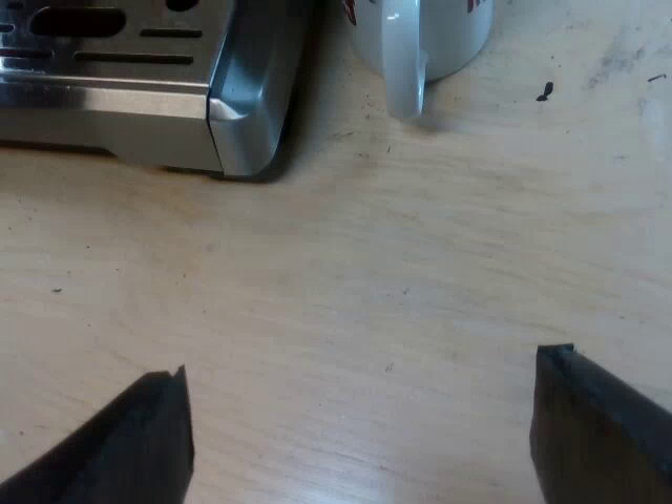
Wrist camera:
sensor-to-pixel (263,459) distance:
29 cm
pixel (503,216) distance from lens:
32 cm
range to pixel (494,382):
29 cm
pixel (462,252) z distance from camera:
31 cm
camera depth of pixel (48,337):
33 cm
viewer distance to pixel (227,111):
30 cm
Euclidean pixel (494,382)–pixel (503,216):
8 cm
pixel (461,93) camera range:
35 cm
